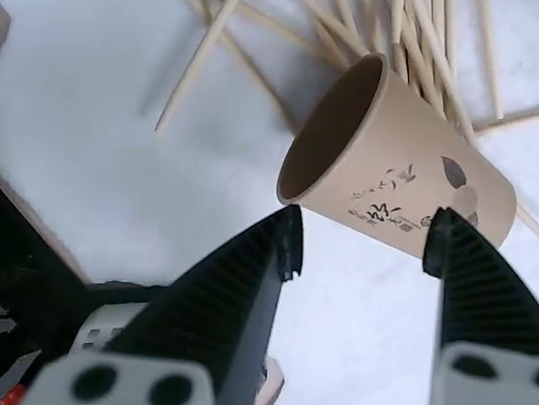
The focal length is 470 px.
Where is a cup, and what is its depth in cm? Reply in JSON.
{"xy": [375, 161], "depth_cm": 16.2}
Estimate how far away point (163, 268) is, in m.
0.248
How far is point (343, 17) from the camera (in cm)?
22.2
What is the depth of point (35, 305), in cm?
24.2
